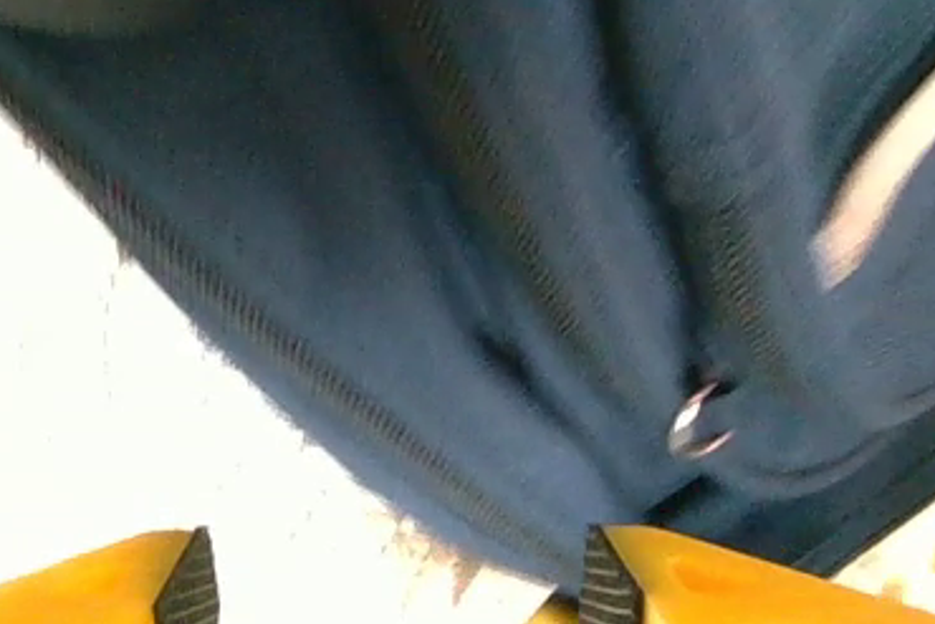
**In the tool frame, where vertically is the grey reflective strip located at (x=878, y=178) compared with the gripper's line of pointing, in inches?**
0.7 inches up

**1 inch forward along the gripper axis — would that still leave it short of the grey reflective strip located at (x=878, y=178)?**
Yep

**Relative to the gripper, how far over to the left or right is the grey reflective strip located at (x=878, y=178), in inches?**
2.6 inches to the right

